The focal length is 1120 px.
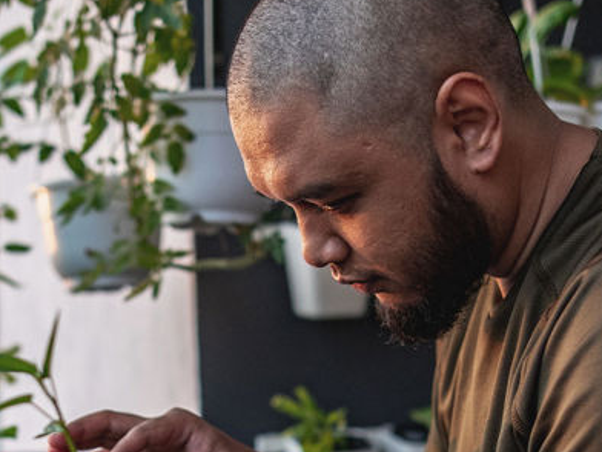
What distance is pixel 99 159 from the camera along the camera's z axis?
139cm

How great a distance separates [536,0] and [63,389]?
4.79 ft

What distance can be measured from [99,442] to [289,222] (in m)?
0.51

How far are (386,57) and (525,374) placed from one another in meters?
0.26

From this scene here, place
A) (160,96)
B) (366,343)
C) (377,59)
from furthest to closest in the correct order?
(366,343) → (160,96) → (377,59)

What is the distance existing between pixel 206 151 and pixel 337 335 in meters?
0.44

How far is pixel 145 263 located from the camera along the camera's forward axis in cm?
133

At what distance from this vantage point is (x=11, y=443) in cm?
290

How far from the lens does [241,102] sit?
956 millimetres

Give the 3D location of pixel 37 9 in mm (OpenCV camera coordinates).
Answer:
(-292, -238, 1236)

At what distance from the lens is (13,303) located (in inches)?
127

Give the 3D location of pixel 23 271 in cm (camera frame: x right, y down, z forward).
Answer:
(-74, 12, 297)

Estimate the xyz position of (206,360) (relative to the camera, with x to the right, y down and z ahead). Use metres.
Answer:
(-0.13, 0.19, 1.54)

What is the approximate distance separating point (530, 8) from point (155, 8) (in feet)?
1.57

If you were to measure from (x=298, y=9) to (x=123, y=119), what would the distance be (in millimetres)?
395

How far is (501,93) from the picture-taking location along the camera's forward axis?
0.92 meters

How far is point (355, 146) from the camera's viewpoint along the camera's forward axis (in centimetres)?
89

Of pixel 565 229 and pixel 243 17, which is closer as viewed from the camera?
pixel 565 229

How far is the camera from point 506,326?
1015 millimetres

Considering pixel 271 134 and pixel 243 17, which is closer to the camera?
pixel 271 134

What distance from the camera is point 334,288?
1463mm

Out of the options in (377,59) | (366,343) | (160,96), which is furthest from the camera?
(366,343)

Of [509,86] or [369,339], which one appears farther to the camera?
[369,339]
